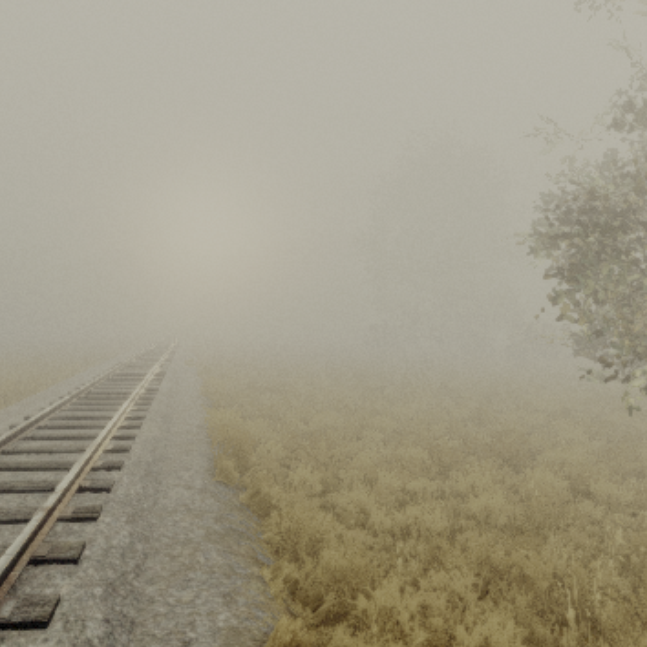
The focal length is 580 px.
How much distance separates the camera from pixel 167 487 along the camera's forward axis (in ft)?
25.7

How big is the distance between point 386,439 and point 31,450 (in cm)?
748

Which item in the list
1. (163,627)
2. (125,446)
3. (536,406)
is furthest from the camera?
(536,406)

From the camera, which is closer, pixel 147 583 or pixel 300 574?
pixel 147 583

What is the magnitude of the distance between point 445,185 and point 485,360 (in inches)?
764

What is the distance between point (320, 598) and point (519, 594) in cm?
186

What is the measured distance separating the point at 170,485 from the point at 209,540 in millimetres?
2088

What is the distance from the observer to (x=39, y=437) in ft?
31.8

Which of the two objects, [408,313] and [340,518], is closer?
[340,518]

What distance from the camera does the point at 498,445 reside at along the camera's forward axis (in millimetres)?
12036

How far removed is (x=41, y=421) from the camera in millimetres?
11081

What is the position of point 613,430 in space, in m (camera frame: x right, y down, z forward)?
(7.17, 2.72, 15.69)

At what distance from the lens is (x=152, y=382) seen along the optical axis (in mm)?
19469

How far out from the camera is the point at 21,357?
1322 inches

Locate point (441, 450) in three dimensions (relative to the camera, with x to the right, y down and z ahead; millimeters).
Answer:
(2095, 2341, 11017)

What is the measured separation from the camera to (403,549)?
268 inches

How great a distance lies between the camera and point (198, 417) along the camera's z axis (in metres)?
13.8

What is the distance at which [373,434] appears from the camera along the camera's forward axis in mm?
12770

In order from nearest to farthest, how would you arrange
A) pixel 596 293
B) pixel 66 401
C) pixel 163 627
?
pixel 163 627 → pixel 596 293 → pixel 66 401

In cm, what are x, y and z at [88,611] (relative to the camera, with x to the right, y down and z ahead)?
(-175, 214, 412)

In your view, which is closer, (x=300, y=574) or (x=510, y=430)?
(x=300, y=574)

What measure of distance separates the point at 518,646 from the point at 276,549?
122 inches

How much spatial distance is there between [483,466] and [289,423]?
4.89m
